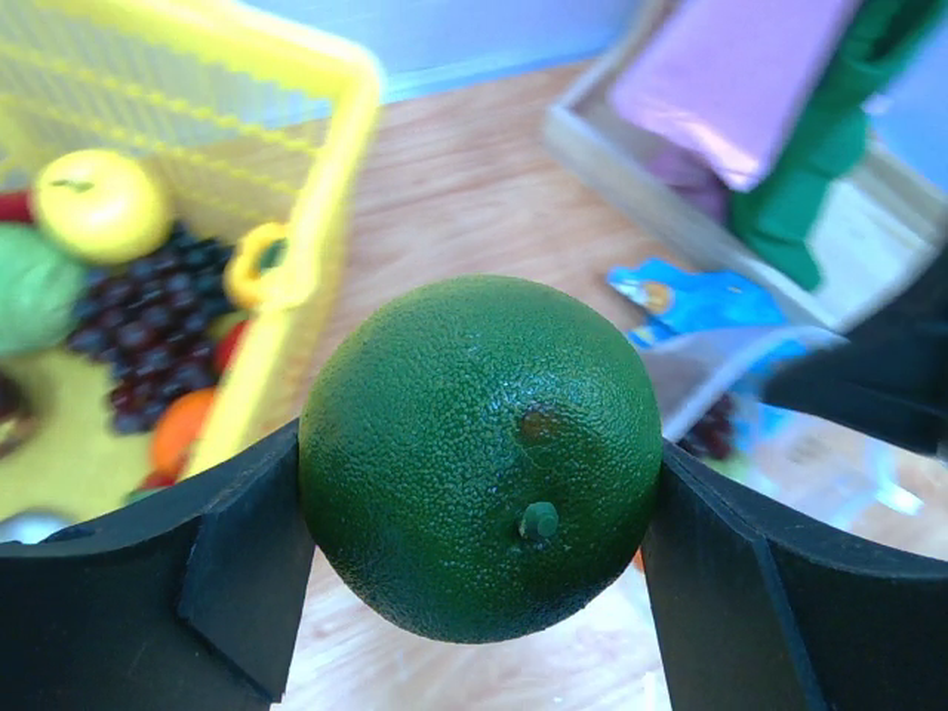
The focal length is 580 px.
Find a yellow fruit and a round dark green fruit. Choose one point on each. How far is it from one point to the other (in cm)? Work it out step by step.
Yellow fruit: pixel (99, 203), depth ≈ 39.8 cm
Round dark green fruit: pixel (479, 452), depth ≈ 9.8 cm
Offset across the image ≈ 29.4 cm
Depth offset = 39.8 - 9.8 = 30.0 cm
Total distance = √(offset across the image² + depth offset²) = √(29.4² + 30.0²) = 42.0 cm
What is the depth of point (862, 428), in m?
0.27
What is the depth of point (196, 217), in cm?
45.7
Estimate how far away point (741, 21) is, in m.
0.32
